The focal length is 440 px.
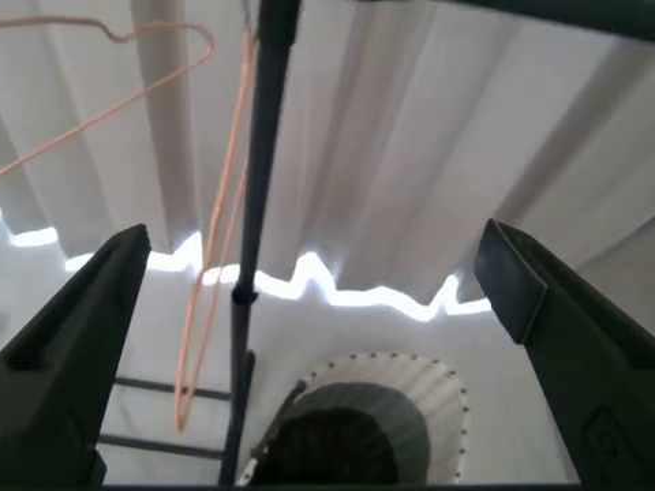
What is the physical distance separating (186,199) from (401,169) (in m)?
0.525

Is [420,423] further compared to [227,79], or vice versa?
[420,423]

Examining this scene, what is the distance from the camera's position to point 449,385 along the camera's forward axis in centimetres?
84.0

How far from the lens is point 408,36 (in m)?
0.735

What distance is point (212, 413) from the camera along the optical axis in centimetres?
110.2

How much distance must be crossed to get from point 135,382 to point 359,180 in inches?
29.92

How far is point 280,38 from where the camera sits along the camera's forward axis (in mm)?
251

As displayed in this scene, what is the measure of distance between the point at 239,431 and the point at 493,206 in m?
0.806

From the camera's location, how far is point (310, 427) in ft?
3.467

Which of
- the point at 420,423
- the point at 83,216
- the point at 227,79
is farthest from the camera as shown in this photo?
the point at 83,216

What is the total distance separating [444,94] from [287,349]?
77.8cm

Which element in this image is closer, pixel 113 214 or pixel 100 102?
pixel 100 102

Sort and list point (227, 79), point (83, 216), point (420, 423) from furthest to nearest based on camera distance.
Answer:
1. point (83, 216)
2. point (420, 423)
3. point (227, 79)

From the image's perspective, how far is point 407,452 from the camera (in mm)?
956

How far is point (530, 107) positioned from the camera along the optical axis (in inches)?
32.77

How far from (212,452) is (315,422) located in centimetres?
26.8

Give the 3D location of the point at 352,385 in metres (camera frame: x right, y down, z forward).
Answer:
(0.050, 0.289, 0.922)

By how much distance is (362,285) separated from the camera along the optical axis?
133.1 centimetres

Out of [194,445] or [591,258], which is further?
[591,258]

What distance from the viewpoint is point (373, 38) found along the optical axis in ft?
2.372

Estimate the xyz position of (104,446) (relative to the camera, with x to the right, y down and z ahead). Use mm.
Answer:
(-537, 486, 1004)

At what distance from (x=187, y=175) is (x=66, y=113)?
0.281 m

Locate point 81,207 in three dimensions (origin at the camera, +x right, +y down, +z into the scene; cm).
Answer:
(-64.8, -9.9, 109.6)
